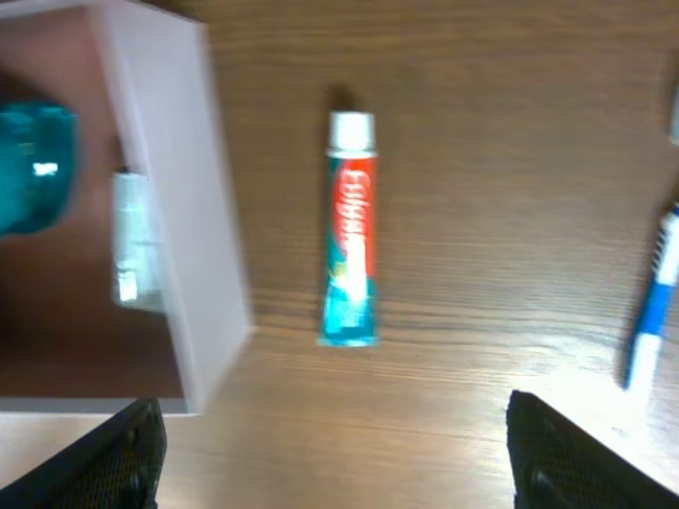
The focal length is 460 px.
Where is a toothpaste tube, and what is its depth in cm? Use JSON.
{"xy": [348, 317], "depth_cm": 28.5}
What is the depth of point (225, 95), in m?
0.264
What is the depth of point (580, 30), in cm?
22.6
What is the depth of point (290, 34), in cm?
24.8
